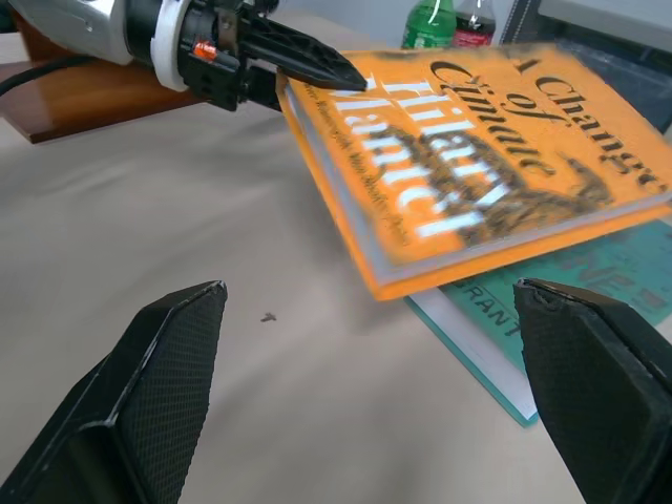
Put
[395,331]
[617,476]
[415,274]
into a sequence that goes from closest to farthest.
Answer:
[617,476] → [415,274] → [395,331]

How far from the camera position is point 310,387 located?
0.730 feet

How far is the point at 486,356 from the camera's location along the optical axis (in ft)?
0.793

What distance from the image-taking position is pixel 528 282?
3.89 inches

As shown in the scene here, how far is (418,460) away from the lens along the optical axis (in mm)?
200

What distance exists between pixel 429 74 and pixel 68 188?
0.287 metres

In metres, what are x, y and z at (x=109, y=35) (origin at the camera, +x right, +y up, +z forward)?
(-0.132, 0.130, 0.246)

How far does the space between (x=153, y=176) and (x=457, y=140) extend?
244 mm

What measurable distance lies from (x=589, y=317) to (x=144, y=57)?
0.287m

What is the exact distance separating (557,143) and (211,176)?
26.4 centimetres

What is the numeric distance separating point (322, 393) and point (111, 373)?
0.171 m

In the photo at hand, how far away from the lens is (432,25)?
1.571 ft

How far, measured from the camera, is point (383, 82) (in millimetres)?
277

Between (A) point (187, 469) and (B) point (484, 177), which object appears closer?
(A) point (187, 469)

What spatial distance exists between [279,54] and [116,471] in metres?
0.250

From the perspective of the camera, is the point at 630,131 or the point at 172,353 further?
the point at 630,131

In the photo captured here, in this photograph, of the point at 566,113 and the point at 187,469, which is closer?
the point at 187,469

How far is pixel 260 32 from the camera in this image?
258mm

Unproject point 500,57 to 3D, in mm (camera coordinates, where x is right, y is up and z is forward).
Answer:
(134, 151, 319)

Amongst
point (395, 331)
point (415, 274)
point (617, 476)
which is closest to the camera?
point (617, 476)

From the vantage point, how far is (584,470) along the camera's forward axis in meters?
0.071

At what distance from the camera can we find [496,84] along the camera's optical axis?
29.7 cm

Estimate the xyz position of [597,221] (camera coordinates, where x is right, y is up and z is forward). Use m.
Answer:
(0.161, 0.018, 0.244)
